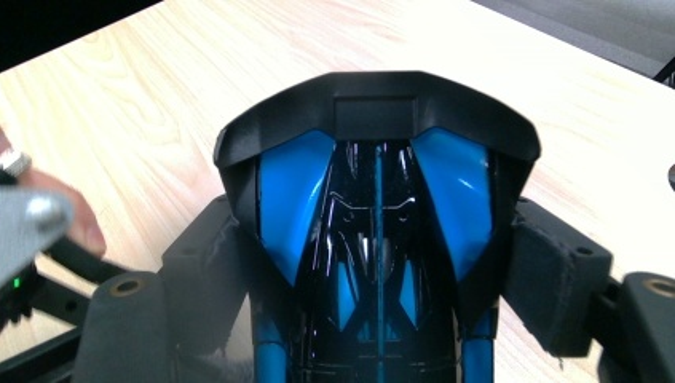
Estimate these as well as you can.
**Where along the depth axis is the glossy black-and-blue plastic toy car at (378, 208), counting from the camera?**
7.5cm

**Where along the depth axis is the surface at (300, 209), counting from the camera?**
7.4cm

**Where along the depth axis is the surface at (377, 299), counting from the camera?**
7.7cm

